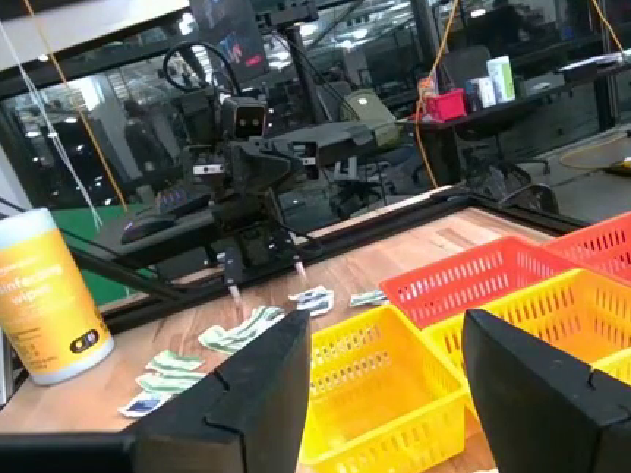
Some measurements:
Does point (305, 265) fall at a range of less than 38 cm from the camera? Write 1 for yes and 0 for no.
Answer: 0
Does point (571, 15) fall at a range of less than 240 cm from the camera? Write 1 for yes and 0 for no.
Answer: 0
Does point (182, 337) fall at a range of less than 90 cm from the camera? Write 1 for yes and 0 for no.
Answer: 1
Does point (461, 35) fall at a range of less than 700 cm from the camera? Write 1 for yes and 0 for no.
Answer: 1
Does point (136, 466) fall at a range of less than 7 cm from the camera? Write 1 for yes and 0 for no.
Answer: 1
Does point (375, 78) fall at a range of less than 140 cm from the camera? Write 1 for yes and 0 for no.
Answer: 0
